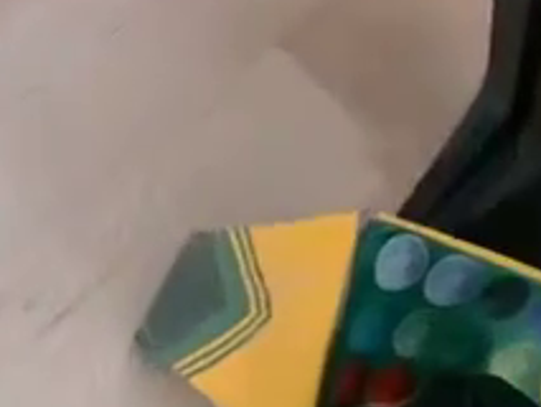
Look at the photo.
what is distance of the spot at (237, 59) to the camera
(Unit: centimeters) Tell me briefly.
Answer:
The spot at (237, 59) sits 22.1 cm from the camera.
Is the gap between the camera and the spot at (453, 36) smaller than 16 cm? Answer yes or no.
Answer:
No
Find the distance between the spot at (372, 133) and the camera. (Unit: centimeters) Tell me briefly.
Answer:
Along the camera's viewing axis, the spot at (372, 133) is 22.9 cm out.
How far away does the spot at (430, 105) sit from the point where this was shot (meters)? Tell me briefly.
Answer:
The distance from the camera to the spot at (430, 105) is 0.242 m.
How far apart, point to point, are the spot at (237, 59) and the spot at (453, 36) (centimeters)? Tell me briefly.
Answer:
Measured point to point, the spot at (237, 59) and the spot at (453, 36) are 7.7 cm apart.
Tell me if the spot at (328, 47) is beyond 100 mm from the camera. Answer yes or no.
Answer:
Yes
